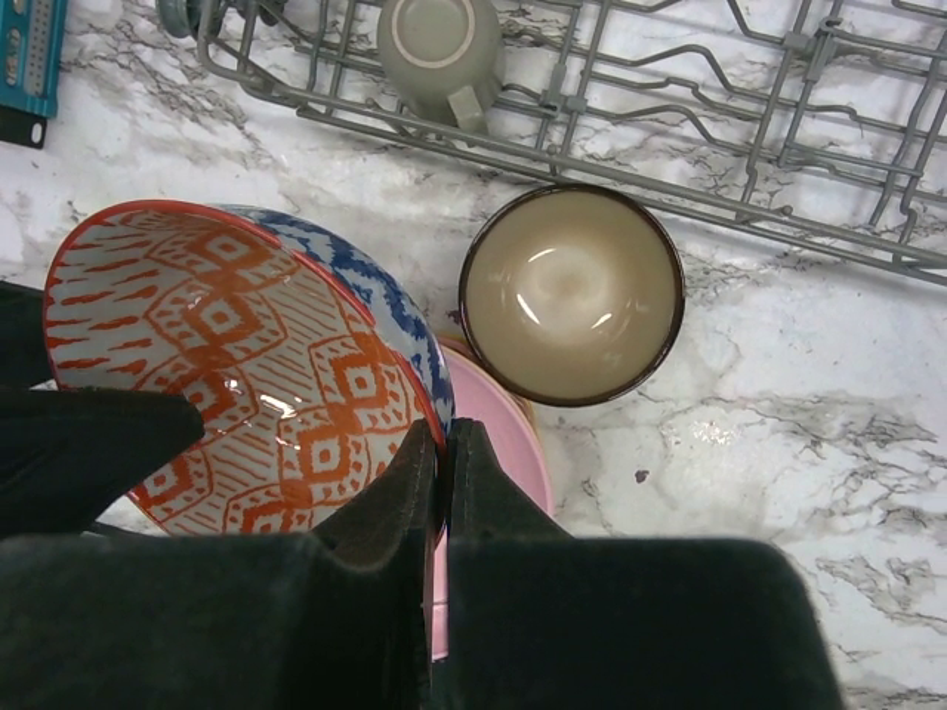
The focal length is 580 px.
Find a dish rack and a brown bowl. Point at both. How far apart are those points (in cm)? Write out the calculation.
Dish rack: at (718, 136), depth ≈ 32.5 cm
Brown bowl: at (573, 274), depth ≈ 33.7 cm
Gap in the image plane ≈ 11.1 cm
Depth gap = 33.7 - 32.5 = 1.2 cm
Straight-line distance = sqrt(gap in the image plane^2 + depth gap^2) = sqrt(11.1^2 + 1.2^2) = 11.2 cm
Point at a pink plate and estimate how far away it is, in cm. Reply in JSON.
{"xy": [481, 400], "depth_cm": 30.2}
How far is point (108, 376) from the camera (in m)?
0.17
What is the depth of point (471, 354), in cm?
30.8
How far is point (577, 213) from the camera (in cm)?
30.3
